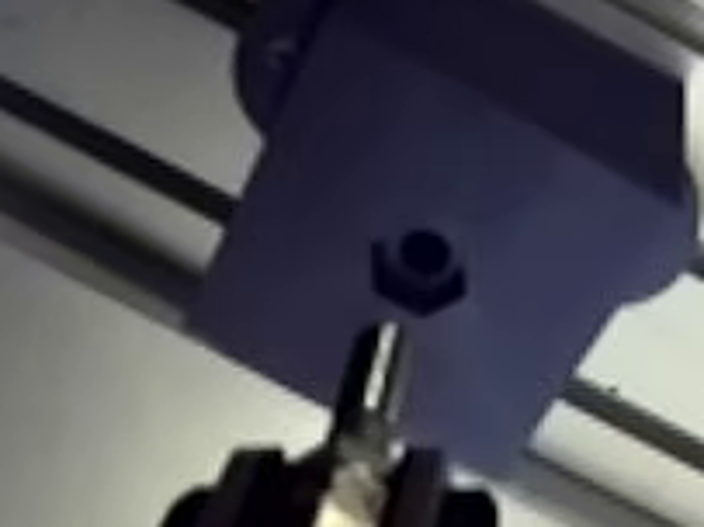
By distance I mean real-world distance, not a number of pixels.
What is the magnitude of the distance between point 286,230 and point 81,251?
11.3cm

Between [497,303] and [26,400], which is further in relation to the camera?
[26,400]

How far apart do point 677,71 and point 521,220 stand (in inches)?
3.01

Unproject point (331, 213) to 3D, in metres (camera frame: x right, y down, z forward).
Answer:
(-0.004, -0.009, 0.253)

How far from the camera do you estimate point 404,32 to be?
246mm

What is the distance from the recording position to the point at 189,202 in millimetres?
346

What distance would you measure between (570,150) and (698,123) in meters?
0.08

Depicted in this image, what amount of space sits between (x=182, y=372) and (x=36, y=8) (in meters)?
0.10

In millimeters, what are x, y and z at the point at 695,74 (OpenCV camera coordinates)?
(78, -44, 296)

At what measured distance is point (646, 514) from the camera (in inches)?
14.03

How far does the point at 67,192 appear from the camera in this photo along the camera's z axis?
0.35m

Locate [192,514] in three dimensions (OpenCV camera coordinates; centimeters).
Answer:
(-2.0, 3.1, 16.4)

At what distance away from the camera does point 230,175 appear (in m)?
0.34

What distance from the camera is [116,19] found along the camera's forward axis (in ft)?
1.06

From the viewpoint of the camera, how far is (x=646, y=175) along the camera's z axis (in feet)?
0.79

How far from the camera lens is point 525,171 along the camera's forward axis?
0.24 metres

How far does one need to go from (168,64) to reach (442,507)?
195 millimetres

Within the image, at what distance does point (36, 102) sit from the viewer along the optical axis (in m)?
0.35
